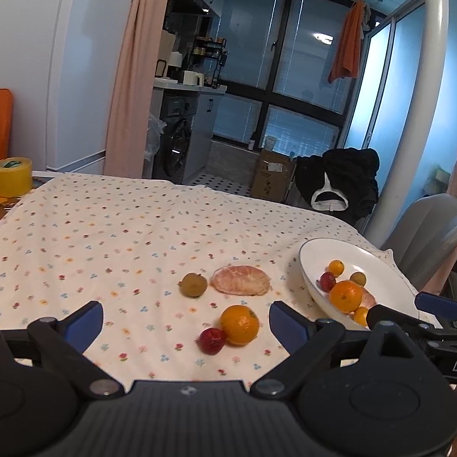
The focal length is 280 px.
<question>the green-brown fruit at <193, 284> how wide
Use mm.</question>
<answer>28</answer>
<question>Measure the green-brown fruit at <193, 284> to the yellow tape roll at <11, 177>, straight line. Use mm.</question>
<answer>357</answer>
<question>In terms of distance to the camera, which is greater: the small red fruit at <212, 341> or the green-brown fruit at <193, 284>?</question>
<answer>green-brown fruit</answer>
